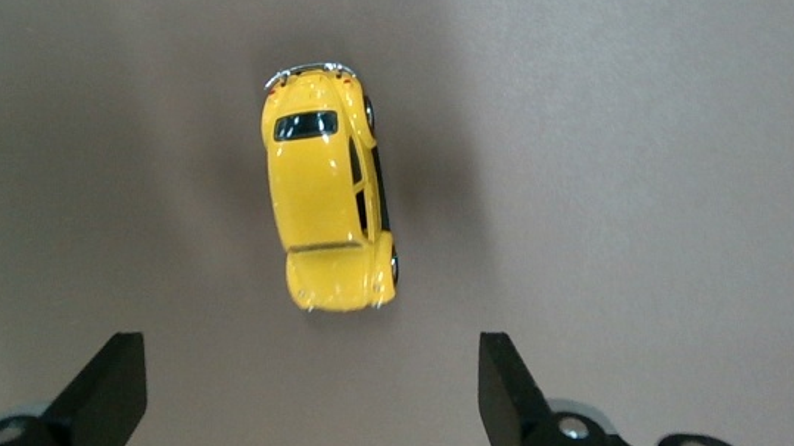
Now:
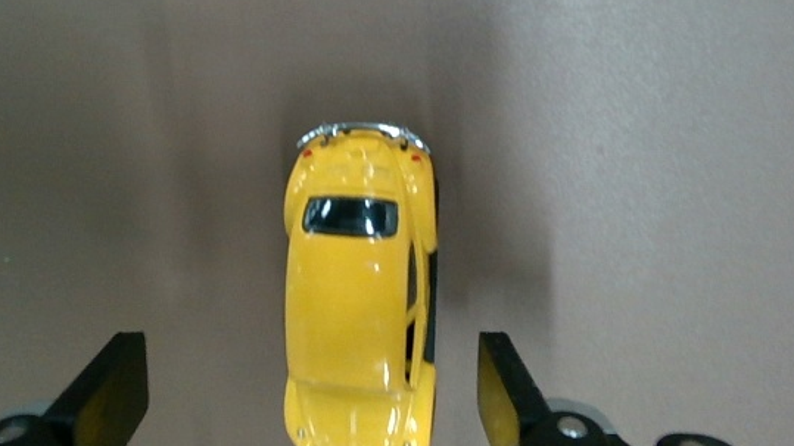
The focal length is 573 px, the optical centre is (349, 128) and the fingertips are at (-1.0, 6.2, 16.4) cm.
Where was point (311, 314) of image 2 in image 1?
[289, 198]
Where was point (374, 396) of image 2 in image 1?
[345, 251]
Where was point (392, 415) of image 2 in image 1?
[361, 265]
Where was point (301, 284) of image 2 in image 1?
[279, 179]
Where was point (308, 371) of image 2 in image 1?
[295, 239]
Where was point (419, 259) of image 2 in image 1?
[359, 149]
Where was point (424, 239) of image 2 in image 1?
[362, 136]
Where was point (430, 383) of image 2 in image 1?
[388, 244]
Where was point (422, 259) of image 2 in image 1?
[362, 150]
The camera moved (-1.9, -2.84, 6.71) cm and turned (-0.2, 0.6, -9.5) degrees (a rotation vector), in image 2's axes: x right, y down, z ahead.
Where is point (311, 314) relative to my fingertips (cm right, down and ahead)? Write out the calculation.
In image 1: (289, 198)
Lens distortion: small
Without the rotation = (289, 198) rotated by (0.2, -0.6, 9.5) degrees = (272, 185)
Parallax in y = 185 - 314 = -129 px
Pixels from centre = 185 - 128 = 57 px
Depth = (focal length × move down - pixels from centre × move ahead) / parallax = (573 × (-2.84) - 57 × 6.71) / (-129) = (-1627.32 - 382.47) / (-129) = -2009.79 / (-129) = 15.6 cm
Right of the camera = (x - centre x) × depth / focal length = (311 - 349) × 15.6 / 573 = -1.0 cm
Down from the camera = (y - centre y) × depth / focal length = (314 - 128) × 15.6 / 573 = 5.1 cm
Offset = (right, down, depth) - fingertips = (-1.0, 5.1, 15.6) - (-1.0, 6.2, 16.4) = (0.0, -1.1, -0.8) cm
Between the fingers? maybe
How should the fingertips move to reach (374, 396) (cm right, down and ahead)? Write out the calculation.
In image 1: (345, 251)
Lens distortion: small
Without the rotation = (345, 251) rotated by (0.2, -0.6, 9.5) degrees = (319, 246)
Parallax in y = 246 - 396 = -150 px
Pixels from centre = 246 - 128 = 118 px
Depth = (focal length × move down - pixels from centre × move ahead) / parallax = (573 × (-2.84) - 118 × 6.71) / (-150) = (-1627.32 - 791.78) / (-150) = -2419.1 / (-150) = 16.1 cm
Right of the camera = (x - centre x) × depth / focal length = (374 - 349) × 16.1 / 573 = 0.7 cm
Down from the camera = (y - centre y) × depth / focal length = (396 - 128) × 16.1 / 573 = 7.5 cm
Offset = (right, down, depth) - fingertips = (0.7, 7.5, 16.1) - (-1.0, 6.2, 16.4) = (1.7, 1.3, -0.3) cm
Between the fingers? maybe
